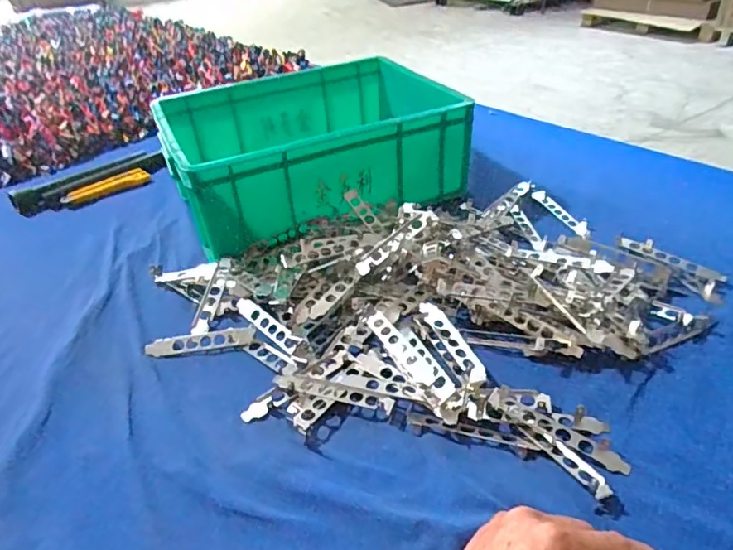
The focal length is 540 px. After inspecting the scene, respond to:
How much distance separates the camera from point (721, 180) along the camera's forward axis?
2.603ft

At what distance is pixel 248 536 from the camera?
1.349ft

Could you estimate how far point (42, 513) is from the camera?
1.426 feet

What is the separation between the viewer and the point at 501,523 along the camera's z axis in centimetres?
34.2

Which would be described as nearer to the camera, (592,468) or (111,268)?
(592,468)

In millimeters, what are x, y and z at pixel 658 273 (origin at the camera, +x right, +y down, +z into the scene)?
(338, -2, 620)

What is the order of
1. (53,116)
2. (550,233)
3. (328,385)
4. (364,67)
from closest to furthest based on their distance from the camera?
(328,385) < (550,233) < (364,67) < (53,116)

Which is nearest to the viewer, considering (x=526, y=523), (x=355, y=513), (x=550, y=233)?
(x=526, y=523)

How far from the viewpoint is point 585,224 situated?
2.339ft

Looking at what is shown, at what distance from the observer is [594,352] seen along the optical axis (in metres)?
0.53

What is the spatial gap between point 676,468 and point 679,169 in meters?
0.58

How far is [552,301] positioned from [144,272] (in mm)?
509

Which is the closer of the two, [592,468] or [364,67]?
[592,468]

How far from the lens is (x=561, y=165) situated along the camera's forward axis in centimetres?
89.7

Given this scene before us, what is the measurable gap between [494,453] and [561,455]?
0.176ft

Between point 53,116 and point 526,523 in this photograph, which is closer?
point 526,523

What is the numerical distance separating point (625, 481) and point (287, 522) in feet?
0.87

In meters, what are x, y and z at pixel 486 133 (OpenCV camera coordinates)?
(0.225, -0.265, 1.002)

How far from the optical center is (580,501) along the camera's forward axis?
0.40 metres

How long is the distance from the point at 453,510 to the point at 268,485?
152 millimetres

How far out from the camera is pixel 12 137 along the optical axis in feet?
3.52

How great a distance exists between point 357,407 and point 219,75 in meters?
1.12

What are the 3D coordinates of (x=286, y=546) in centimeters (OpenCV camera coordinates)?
(-6.0, 20.3, 40.1)
